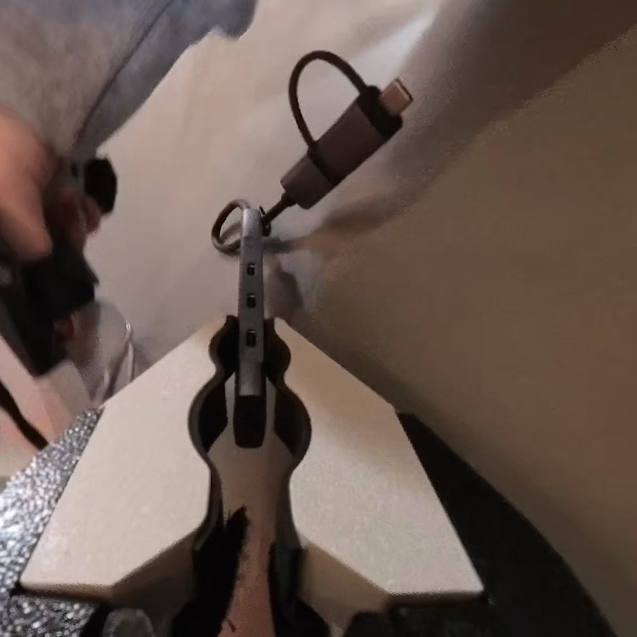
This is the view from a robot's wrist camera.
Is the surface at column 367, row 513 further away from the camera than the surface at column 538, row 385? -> no
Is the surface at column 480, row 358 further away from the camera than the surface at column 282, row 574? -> yes
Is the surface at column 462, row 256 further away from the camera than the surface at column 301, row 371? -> yes
